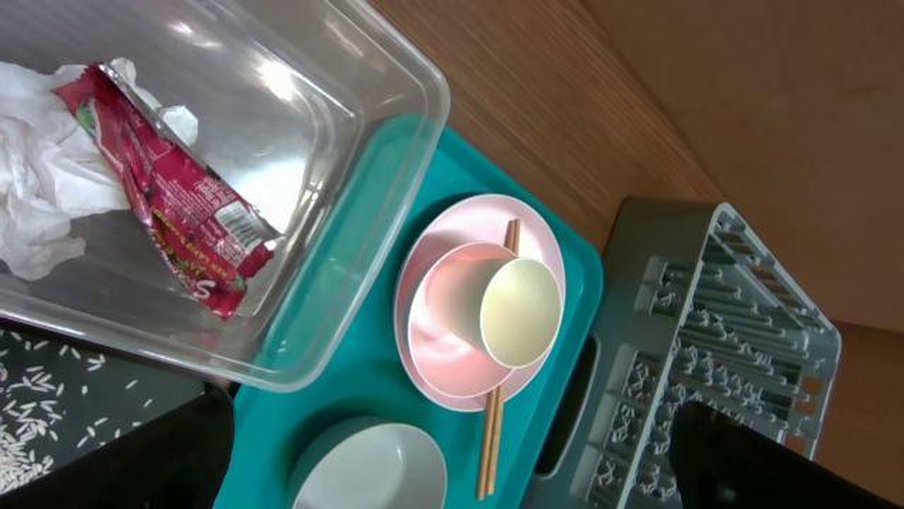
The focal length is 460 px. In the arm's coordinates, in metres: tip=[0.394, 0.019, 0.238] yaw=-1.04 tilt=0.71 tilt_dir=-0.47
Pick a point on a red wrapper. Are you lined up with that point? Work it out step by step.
Red wrapper: pixel (205, 225)
Going straight down, the gripper lands at: (236, 280)
Error right in the picture ≈ -0.015 m
Error up in the picture ≈ 0.032 m
Picture right, in the arm's axes = (cos(yaw), sin(yaw)) = (cos(-1.04), sin(-1.04)) = (0.506, -0.862)
Picture up, in the arm's axes = (-sin(yaw), cos(yaw)) = (0.862, 0.506)
Move = error right × picture right + error up × picture up = -0.015 × (0.506, -0.862) + 0.032 × (0.862, 0.506) = (0.020, 0.029) m
New position = tip + move = (0.394, 0.019) + (0.020, 0.029) = (0.414, 0.048) m
Length of the move = √(0.020² + 0.029²) = 0.035 m
Lined up (within 0.02 m)? 0.035 ≥ 0.02, so no
